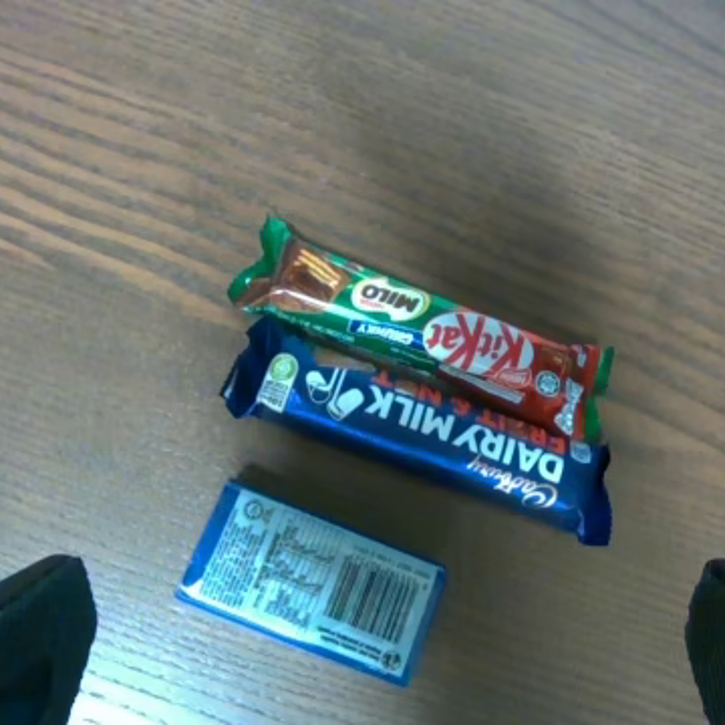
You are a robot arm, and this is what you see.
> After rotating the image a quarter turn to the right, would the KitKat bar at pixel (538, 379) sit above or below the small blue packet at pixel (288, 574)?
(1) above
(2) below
2
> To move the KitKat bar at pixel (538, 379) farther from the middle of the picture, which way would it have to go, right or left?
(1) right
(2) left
1
